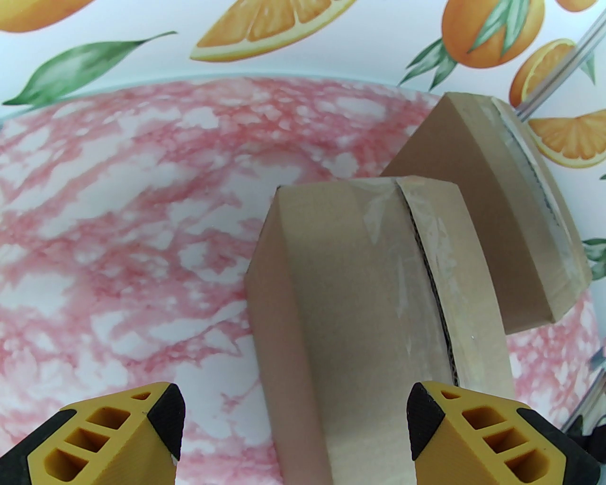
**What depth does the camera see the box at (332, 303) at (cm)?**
14.6 cm.

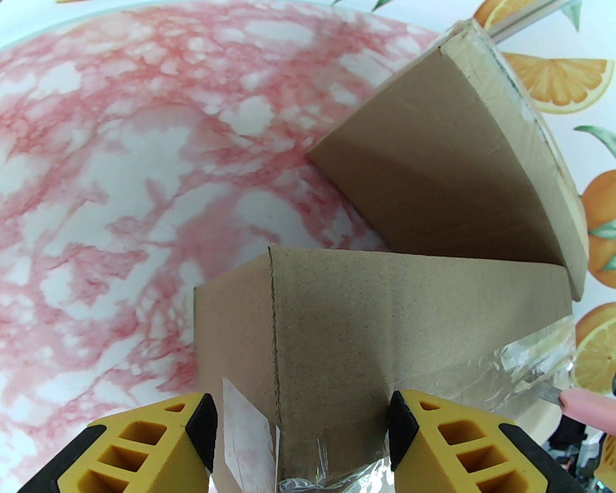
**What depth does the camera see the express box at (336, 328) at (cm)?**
8.8 cm.

